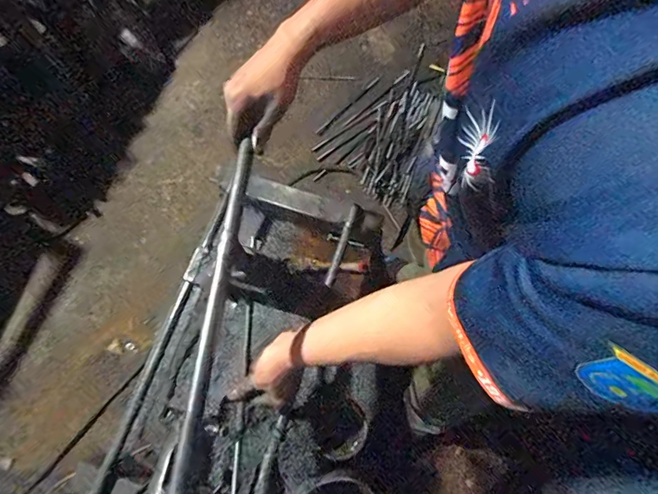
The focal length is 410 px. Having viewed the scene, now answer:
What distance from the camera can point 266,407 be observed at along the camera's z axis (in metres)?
0.563

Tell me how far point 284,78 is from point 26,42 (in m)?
1.223

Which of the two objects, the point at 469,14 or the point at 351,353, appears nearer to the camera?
the point at 469,14

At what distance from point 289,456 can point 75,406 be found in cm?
101.1

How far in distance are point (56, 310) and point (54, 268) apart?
142 millimetres

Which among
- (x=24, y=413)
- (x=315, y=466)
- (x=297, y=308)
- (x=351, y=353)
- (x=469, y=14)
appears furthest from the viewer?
(x=24, y=413)

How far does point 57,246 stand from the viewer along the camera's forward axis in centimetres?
137.3

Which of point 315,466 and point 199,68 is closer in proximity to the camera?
point 315,466

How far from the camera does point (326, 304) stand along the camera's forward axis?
2.313ft

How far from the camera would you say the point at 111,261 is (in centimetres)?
134.9

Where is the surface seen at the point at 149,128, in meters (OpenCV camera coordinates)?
(-0.694, -0.458, 1.560)

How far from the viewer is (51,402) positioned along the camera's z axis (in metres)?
1.235

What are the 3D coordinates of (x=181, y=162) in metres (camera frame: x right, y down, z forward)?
(-0.549, -0.315, 1.503)

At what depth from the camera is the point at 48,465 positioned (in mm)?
1185

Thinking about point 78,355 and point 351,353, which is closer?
point 351,353

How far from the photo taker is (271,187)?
0.691 metres

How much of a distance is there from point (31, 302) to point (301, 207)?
115.0 cm

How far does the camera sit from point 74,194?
4.704 feet

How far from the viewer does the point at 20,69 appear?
123.5 cm

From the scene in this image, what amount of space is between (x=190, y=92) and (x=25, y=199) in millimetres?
690

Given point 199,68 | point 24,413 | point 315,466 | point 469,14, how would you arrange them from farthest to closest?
1. point 199,68
2. point 24,413
3. point 315,466
4. point 469,14

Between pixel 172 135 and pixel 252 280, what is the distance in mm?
1101

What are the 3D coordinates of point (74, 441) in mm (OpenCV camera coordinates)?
(-741, 562, 1185)
